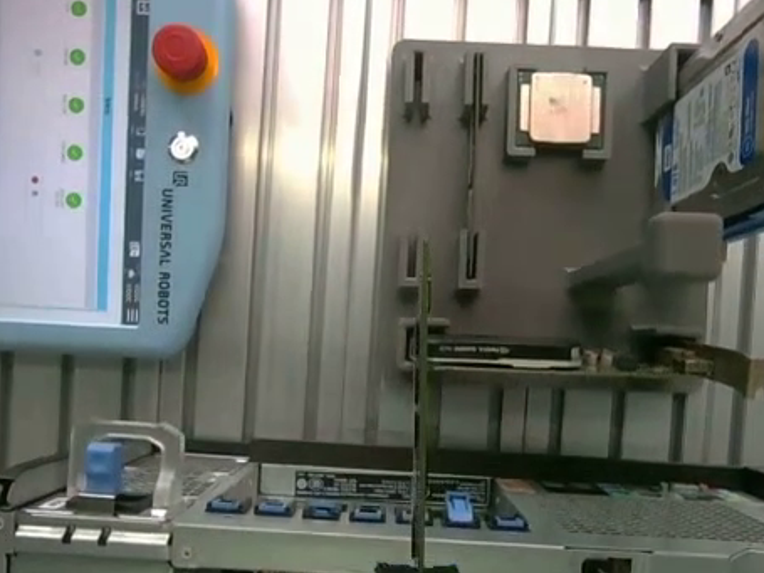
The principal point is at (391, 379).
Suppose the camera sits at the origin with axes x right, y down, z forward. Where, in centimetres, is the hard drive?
(16.8, -11.0, 30.8)
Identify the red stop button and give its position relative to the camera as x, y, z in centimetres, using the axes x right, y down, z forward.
(-11.7, -18.3, 36.2)
